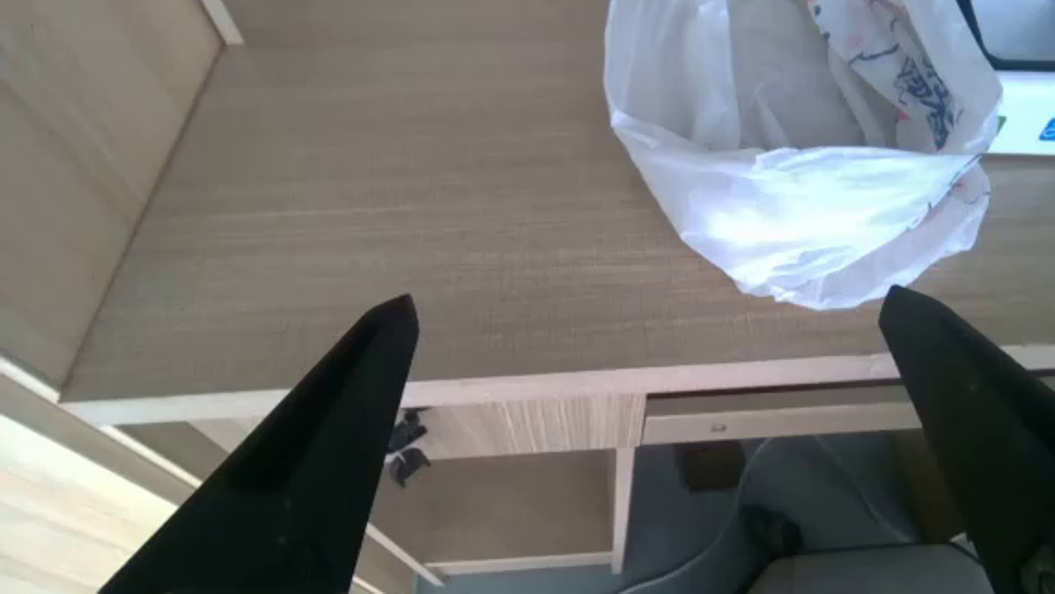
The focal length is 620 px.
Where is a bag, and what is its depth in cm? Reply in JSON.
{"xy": [805, 104], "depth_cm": 40.6}
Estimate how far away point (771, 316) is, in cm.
32.1
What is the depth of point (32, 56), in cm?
29.8
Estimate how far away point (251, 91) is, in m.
0.427
